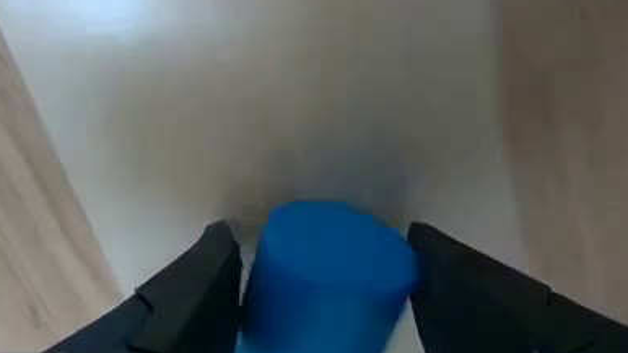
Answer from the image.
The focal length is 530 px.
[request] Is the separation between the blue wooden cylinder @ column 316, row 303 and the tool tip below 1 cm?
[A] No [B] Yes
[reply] [A]
